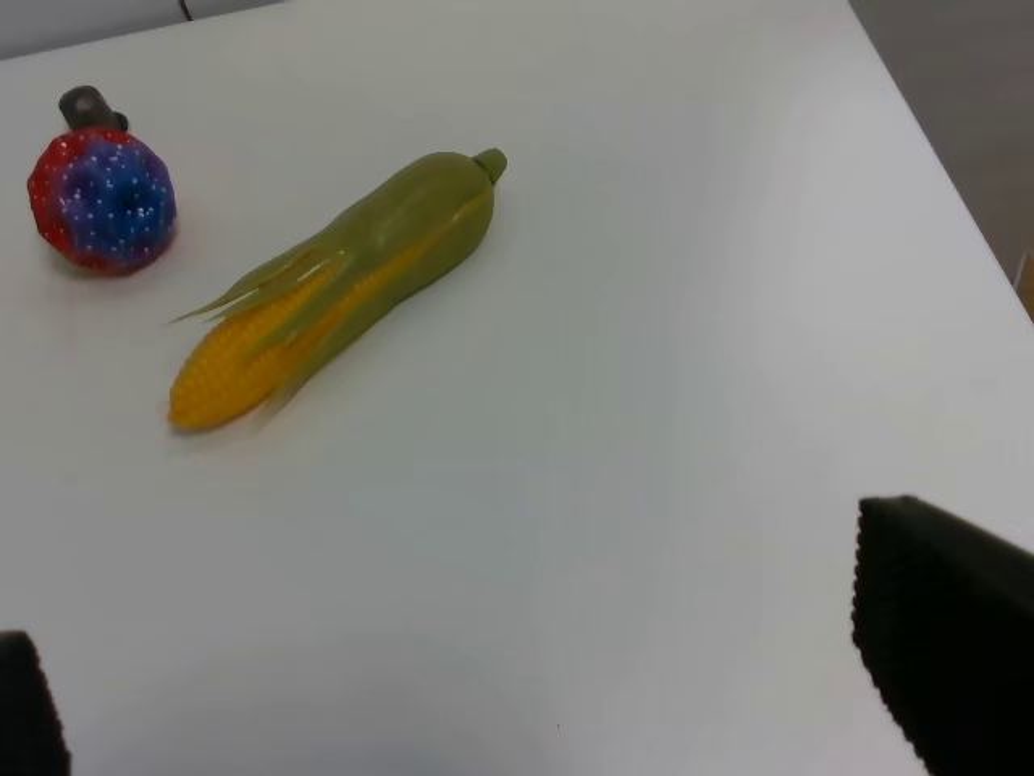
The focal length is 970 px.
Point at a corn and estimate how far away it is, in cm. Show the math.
Position in the image: (332, 283)
Edge pixels: (170, 400), (497, 182)
Size in pixels = sqrt((497 - 170)**2 + (400 - 182)**2) = 393 px
Actual size ~ 17.7 cm
Depth = focal length * actual size / size in pixels = 970 * 17.7 / 393 = 43.7 cm
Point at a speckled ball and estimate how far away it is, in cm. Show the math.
Position in the image: (102, 201)
Edge pixels: (46, 241), (143, 144)
Size in pixels = sqrt((143 - 46)**2 + (241 - 144)**2) = 137 px
Actual size ~ 6.4 cm
Depth = focal length * actual size / size in pixels = 970 * 6.4 / 137 = 45.3 cm
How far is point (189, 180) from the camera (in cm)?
52.5
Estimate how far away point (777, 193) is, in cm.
47.4
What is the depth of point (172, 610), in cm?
36.9
